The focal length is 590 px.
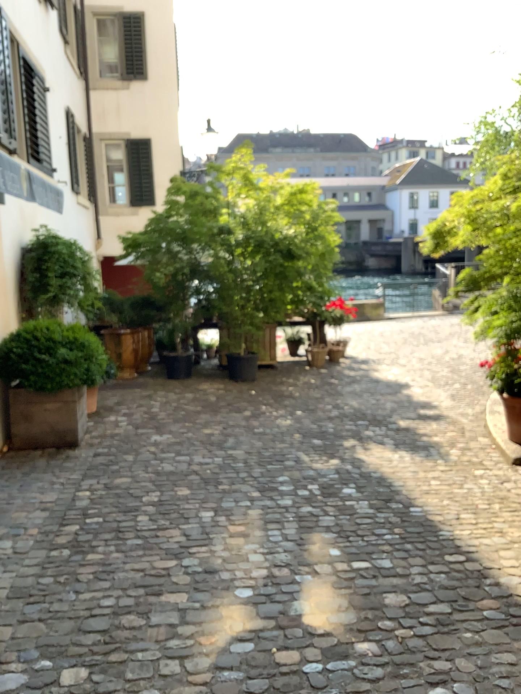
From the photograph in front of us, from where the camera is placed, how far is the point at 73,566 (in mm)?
3016

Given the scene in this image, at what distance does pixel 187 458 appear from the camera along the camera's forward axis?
4871 millimetres

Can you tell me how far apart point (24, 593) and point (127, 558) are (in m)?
0.53

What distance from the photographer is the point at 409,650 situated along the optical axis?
7.64 ft

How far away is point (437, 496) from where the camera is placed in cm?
401

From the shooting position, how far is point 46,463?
4.70 metres

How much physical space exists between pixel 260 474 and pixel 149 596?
1821mm

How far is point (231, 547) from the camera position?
3.24m

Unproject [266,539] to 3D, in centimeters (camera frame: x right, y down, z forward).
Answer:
(2, 111, 334)

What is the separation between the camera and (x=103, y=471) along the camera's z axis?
177 inches

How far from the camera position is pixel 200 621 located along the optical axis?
2535mm

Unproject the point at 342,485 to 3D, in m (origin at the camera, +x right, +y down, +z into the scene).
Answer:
(0.58, 1.01, 4.23)

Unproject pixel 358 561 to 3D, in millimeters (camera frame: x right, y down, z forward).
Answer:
(506, 1134, 3074)

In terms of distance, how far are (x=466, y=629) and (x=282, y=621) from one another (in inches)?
30.7

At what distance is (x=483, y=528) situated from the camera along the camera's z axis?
3492mm
